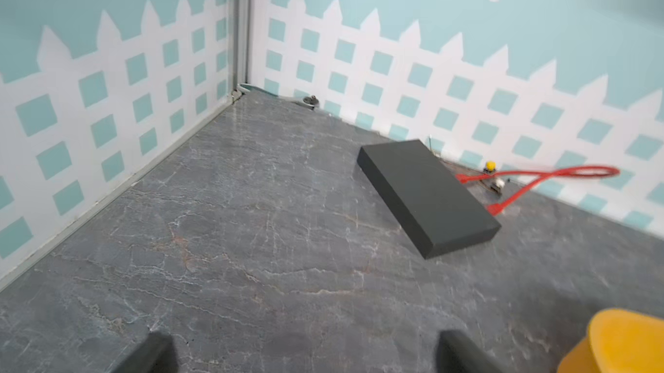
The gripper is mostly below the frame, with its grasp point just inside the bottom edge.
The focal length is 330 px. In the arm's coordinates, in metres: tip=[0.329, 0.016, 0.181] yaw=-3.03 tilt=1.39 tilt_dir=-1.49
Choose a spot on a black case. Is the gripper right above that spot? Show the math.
Black case: at (429, 197)
Spot straight below the gripper: below the picture
Gap right in the picture ≈ 0.173 m
Gap up in the picture ≈ 0.236 m
Picture right, in the arm's axes = (cos(yaw), sin(yaw)) = (cos(-3.03), sin(-3.03)) = (-0.994, -0.111)
Picture up, in the arm's axes = (-sin(yaw), cos(yaw)) = (0.111, -0.994)
Move = gap right × picture right + gap up × picture up = 0.173 × (-0.994, -0.111) + 0.236 × (0.111, -0.994) = (-0.146, -0.254) m
Goal = tip + move = (0.329, 0.016) + (-0.146, -0.254) = (0.183, -0.238) m
Length of the move = √((-0.146)² + (-0.254)²) = 0.293 m
Lined up (within 0.02 m)? 0.293 ≥ 0.02, so no
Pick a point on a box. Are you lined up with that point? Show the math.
Box: at (637, 354)
Spot straight below the gripper: below the picture
Gap right in the picture ≈ 0.297 m
Gap up in the picture ≈ 0.077 m
Picture right, in the arm's axes = (cos(yaw), sin(yaw)) = (cos(-3.03), sin(-3.03)) = (-0.994, -0.111)
Picture up, in the arm's axes = (-sin(yaw), cos(yaw)) = (0.111, -0.994)
Move = gap right × picture right + gap up × picture up = 0.297 × (-0.994, -0.111) + 0.077 × (0.111, -0.994) = (-0.287, -0.110) m
Goal = tip + move = (0.329, 0.016) + (-0.287, -0.110) = (0.042, -0.094) m
Length of the move = √((-0.287)² + (-0.110)²) = 0.307 m
Lined up (within 0.02 m)? 0.307 ≥ 0.02, so no
